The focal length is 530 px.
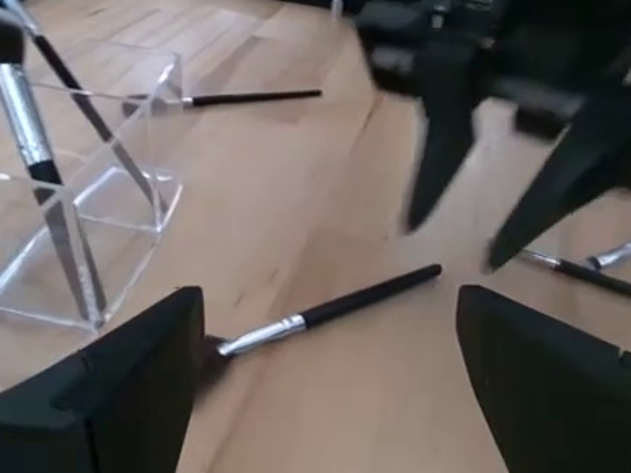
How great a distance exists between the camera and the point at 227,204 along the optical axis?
304 millimetres

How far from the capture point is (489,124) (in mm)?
412

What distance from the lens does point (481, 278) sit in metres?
0.281

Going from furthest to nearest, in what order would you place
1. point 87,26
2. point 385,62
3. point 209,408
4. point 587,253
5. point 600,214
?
point 87,26
point 600,214
point 587,253
point 385,62
point 209,408

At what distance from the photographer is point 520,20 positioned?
0.745ft

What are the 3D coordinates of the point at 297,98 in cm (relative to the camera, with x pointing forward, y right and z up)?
(41.2, -1.5, 10.8)

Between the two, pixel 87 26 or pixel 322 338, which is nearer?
pixel 322 338

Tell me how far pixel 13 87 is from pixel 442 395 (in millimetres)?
221

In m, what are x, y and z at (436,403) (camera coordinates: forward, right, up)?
(0.220, 0.049, -0.068)

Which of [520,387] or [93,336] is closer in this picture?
[520,387]

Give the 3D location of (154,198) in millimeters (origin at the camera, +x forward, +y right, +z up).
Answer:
(301, -94, 22)

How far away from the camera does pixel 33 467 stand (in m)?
0.047

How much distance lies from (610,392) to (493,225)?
0.259 metres

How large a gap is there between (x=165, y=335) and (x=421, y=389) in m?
0.166

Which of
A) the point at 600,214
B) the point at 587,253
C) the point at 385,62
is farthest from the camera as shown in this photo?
the point at 600,214

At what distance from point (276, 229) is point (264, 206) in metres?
0.021

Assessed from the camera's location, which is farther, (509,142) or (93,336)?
(509,142)

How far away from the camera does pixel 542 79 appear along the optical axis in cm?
22.9

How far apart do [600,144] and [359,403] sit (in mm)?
138

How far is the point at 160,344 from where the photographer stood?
3.09 inches

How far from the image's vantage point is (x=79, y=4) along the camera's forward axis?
0.528 m

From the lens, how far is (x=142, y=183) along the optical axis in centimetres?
31.1

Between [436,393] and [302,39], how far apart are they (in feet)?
1.275
